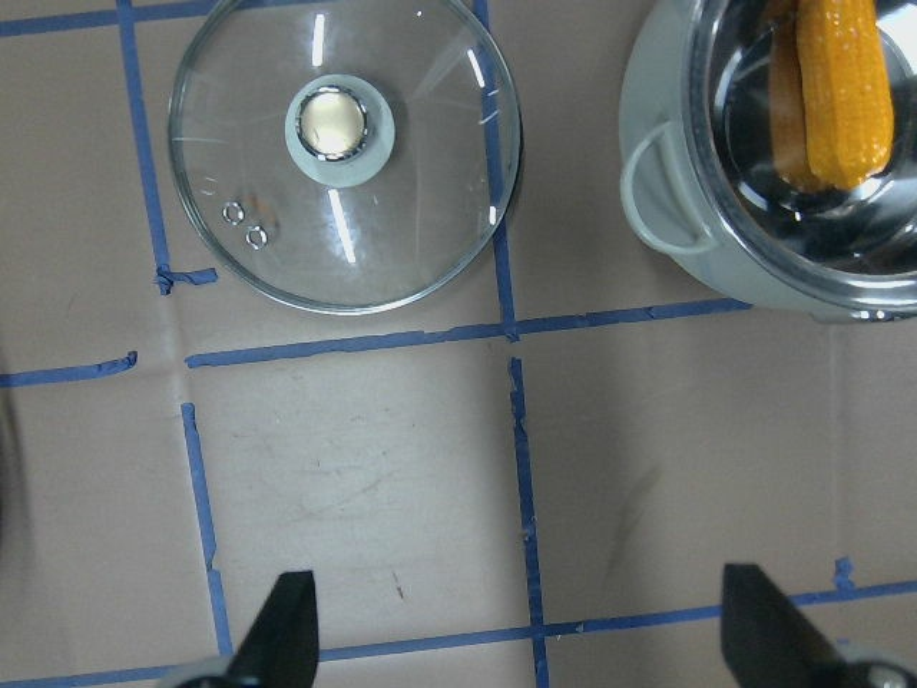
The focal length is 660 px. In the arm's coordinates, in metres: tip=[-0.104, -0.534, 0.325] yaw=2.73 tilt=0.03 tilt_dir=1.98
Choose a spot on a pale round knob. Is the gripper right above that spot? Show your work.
Pale round knob: at (333, 115)
Going straight down, the gripper lands at: (469, 368)
Gap right in the image ≈ -0.082 m
Gap up in the image ≈ 0.166 m
Image right, in the arm's axes = (cos(yaw), sin(yaw)) = (cos(2.73), sin(2.73)) = (-0.916, 0.400)
Image up, in the arm's axes = (-sin(yaw), cos(yaw)) = (-0.400, -0.916)
Move = gap right × image right + gap up × image up = -0.082 × (-0.916, 0.400) + 0.166 × (-0.400, -0.916) = (0.009, -0.185) m
Goal = tip + move = (-0.104, -0.534) + (0.009, -0.185) = (-0.095, -0.719) m
Distance to move = √(0.009² + (-0.185)²) = 0.185 m
Lined up (within 0.02 m)? 0.185 ≥ 0.02, so no
